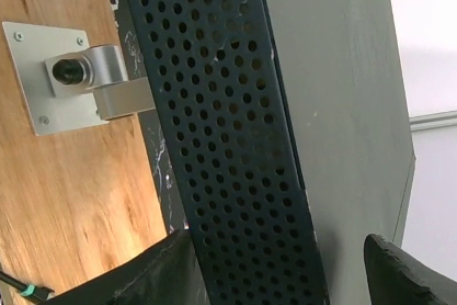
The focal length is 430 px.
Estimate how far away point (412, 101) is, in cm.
98.0
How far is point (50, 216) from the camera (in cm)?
39.0
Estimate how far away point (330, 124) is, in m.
0.160
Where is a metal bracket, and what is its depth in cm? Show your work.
Location: (76, 86)
Opposite edges: (20, 83), (121, 52)
Size in pixels = √((121 − 20)² + (83 − 52)²) = 106 px
True size ≈ 9.1 cm
Depth = focal length × true size ÷ size in pixels = 430 × 9.1 ÷ 106 = 36.9 cm
